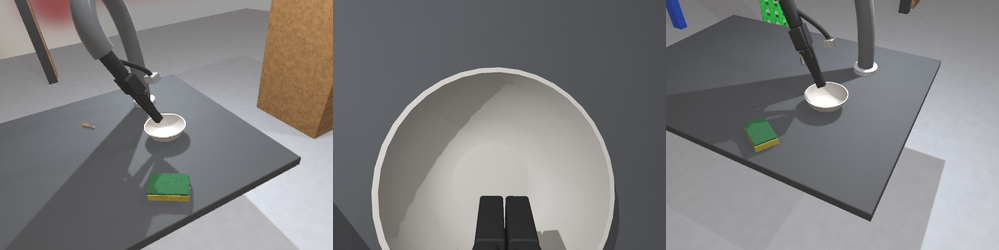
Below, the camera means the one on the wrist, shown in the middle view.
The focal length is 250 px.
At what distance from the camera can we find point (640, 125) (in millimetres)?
220

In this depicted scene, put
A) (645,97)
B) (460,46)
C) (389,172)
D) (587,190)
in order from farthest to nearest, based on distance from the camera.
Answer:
(645,97)
(460,46)
(587,190)
(389,172)

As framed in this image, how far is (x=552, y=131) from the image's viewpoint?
17.9cm

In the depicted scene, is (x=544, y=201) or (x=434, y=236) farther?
(x=544, y=201)

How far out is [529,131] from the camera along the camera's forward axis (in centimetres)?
18.5

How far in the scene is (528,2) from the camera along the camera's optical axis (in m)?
0.22

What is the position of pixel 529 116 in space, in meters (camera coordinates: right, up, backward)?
(0.021, 0.006, -0.180)

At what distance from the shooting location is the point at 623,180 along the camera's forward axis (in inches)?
8.13

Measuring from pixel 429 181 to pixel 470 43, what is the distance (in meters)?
0.11

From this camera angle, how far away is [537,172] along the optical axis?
18.7 cm

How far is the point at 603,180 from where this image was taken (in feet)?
0.52

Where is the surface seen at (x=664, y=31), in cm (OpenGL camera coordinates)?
(16.1, 9.0, -24.5)

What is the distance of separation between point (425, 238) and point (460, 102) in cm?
8.5

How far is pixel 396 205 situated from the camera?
0.459 feet

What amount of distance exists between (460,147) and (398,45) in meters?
0.09

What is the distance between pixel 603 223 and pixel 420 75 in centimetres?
15.8

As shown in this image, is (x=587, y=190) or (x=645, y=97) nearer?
(x=587, y=190)

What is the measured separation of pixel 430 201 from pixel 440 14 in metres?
0.14

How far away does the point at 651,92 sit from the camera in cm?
22.8

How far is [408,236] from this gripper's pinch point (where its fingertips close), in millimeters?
62

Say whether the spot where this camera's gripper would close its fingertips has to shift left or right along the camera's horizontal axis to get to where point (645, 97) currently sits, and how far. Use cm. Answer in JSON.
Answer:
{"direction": "right", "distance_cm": 13.0}

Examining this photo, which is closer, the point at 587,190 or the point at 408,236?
the point at 408,236

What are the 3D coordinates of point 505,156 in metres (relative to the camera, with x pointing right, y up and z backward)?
(0.004, -0.023, -0.185)

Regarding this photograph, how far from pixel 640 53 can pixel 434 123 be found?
0.20m

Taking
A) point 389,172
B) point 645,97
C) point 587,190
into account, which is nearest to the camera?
point 389,172

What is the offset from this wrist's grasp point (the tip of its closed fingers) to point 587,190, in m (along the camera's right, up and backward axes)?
(0.056, 0.000, -0.053)

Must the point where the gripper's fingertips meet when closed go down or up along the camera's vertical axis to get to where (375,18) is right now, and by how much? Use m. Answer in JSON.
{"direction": "up", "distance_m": 0.122}
